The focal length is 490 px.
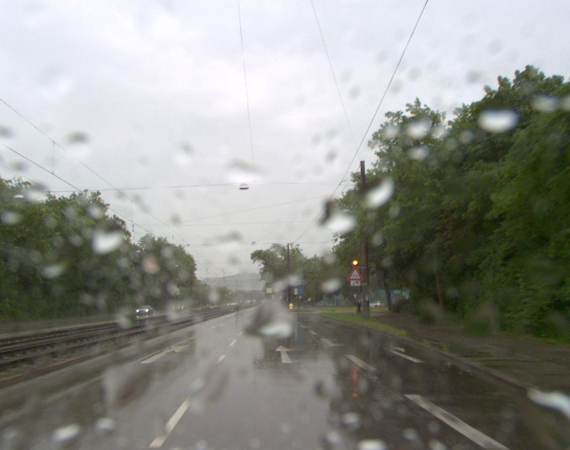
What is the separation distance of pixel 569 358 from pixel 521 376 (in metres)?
3.05

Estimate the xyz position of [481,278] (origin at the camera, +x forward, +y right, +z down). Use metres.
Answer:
(23.86, 9.29, 2.65)

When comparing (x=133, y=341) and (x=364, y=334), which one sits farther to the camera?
(x=364, y=334)

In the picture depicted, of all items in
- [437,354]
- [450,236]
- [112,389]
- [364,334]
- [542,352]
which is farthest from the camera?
[364,334]

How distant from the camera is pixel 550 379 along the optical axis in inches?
348

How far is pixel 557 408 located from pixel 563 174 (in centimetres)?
941

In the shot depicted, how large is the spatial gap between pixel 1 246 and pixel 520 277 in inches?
1874

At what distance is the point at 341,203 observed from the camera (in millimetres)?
57572

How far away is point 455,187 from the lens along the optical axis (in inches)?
1173

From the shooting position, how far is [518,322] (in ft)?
62.6

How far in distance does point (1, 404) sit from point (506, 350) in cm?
1261

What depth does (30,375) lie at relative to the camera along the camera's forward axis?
9.26m

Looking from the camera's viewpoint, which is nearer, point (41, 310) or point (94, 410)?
point (94, 410)

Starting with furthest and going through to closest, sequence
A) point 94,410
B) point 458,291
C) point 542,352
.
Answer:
point 458,291
point 542,352
point 94,410

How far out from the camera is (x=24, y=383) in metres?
8.90

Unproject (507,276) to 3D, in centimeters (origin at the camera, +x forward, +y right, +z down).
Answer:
(2033, 898, 219)

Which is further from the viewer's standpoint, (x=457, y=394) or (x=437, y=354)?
(x=437, y=354)

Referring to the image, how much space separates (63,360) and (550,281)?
1549cm

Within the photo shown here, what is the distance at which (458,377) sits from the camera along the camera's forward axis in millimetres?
9771

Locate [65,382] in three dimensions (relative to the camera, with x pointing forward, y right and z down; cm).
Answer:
(903, -435, 307)

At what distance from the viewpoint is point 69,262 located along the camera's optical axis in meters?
61.5

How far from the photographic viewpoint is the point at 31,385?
867 centimetres

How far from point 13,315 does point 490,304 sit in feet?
147
